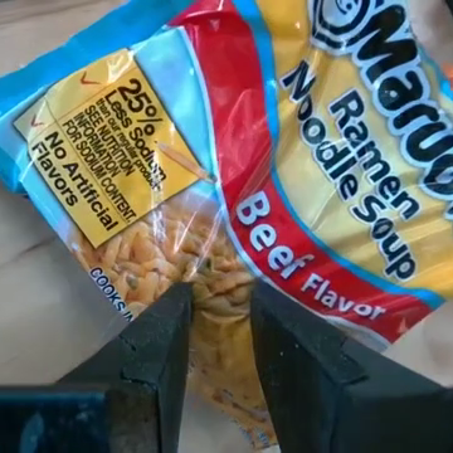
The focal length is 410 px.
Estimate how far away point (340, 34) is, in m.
0.092
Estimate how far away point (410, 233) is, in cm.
10.0
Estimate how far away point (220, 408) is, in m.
0.104
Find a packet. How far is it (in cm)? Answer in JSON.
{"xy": [235, 144], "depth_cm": 9.5}
